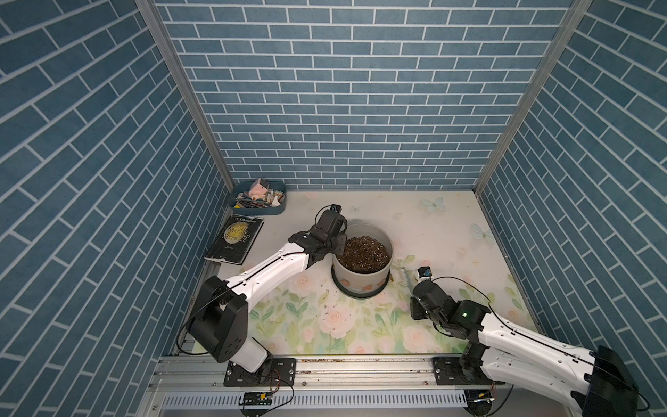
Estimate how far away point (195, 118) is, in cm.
94.9
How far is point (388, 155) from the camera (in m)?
1.11
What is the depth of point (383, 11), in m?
0.73
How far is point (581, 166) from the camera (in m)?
0.72
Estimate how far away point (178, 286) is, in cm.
85.8
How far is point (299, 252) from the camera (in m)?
0.58
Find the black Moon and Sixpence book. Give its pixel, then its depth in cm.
(233, 243), 101.8 cm
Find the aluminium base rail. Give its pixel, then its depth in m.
(321, 387), 0.731 m
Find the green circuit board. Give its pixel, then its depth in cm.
(251, 398), 73.3 cm
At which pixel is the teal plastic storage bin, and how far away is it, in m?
(274, 203), 1.116 m
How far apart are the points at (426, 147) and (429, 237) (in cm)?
38.2
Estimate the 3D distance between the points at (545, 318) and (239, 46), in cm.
133.0
